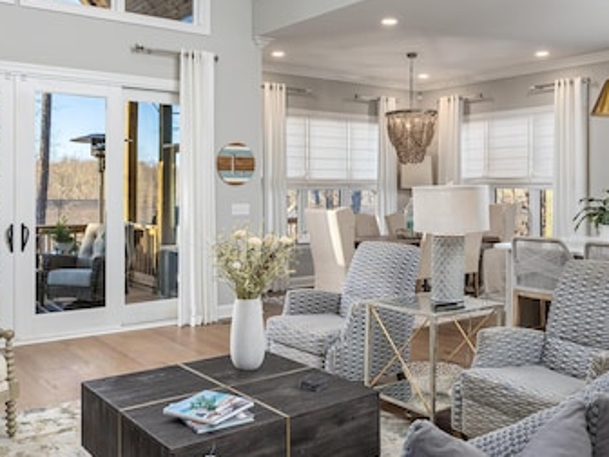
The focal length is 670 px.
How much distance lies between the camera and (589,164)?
7439mm

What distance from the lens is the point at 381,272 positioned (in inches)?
166

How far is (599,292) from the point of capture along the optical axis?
119 inches

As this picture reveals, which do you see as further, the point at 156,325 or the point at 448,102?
the point at 448,102

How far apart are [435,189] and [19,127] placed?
358 cm

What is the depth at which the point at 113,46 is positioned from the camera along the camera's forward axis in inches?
228

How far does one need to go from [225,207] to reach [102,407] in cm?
377

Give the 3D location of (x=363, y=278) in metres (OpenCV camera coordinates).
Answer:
(0.38, 0.32, 4.29)

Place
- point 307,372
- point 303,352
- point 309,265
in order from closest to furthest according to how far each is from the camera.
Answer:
point 307,372
point 303,352
point 309,265

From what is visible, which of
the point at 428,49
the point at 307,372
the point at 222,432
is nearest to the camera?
the point at 222,432

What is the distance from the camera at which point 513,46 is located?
6.95 m

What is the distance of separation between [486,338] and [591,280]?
22.2 inches

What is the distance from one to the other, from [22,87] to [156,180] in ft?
4.48

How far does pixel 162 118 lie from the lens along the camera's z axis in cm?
616

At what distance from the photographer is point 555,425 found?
1.23 meters

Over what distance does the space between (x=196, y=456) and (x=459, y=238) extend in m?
2.00

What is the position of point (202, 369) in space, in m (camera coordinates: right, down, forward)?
(-0.47, 0.65, 3.18)

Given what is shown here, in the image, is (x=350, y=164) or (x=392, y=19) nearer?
(x=392, y=19)

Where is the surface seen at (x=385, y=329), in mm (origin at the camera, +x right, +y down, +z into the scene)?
(454, 558, 3732)

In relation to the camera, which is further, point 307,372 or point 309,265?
point 309,265

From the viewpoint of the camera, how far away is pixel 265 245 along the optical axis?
3099 millimetres

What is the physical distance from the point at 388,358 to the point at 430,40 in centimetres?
387

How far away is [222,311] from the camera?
6435 mm
